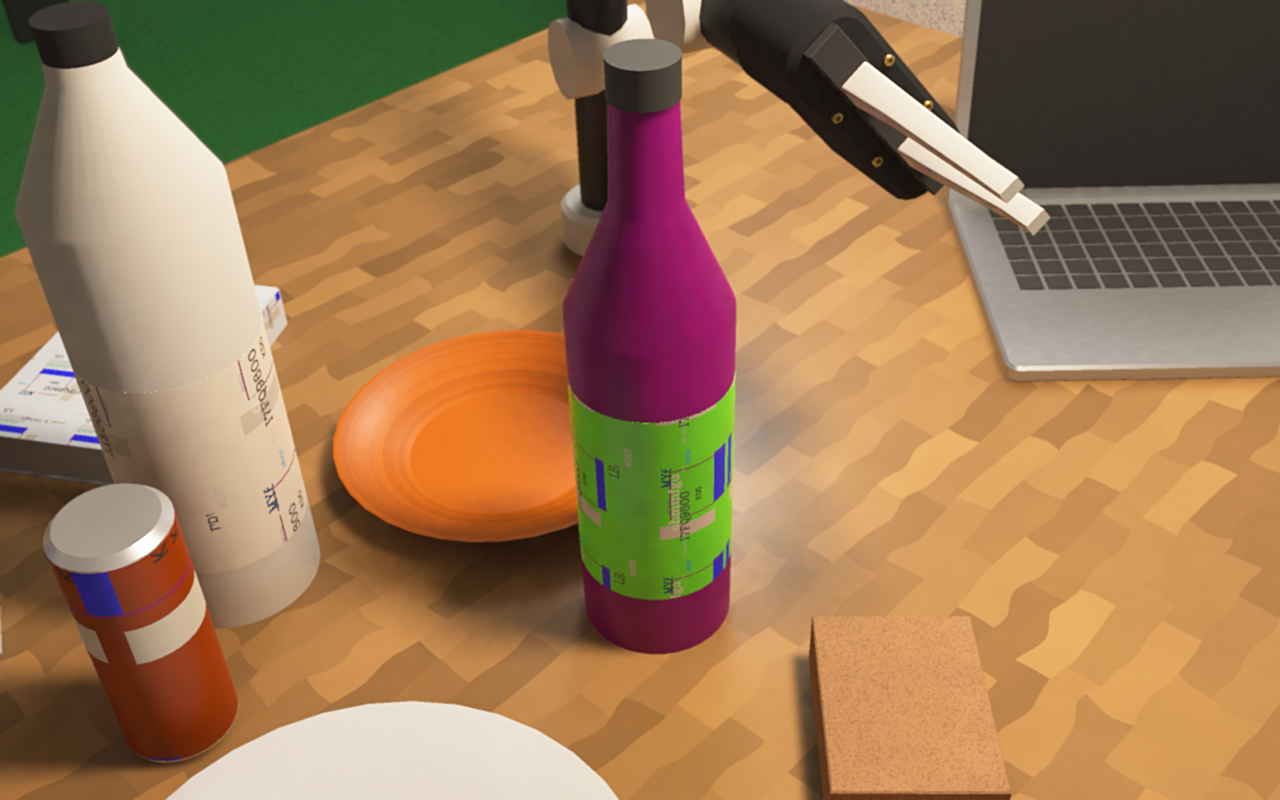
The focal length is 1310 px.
Q: How much farther off is pixel 594,99 than the can at 143,619? Measure in cm.
A: 32.8
Q: The can at 143,619 and the plate at 465,439: distance? Measure in cm.
A: 26.5
Q: Am I right that the plate at 465,439 is closer to the camera than the bottle at 651,379, or not?
A: nope
Q: Pixel 773,395 and pixel 715,371: which one is nearer to the camera?
A: pixel 715,371
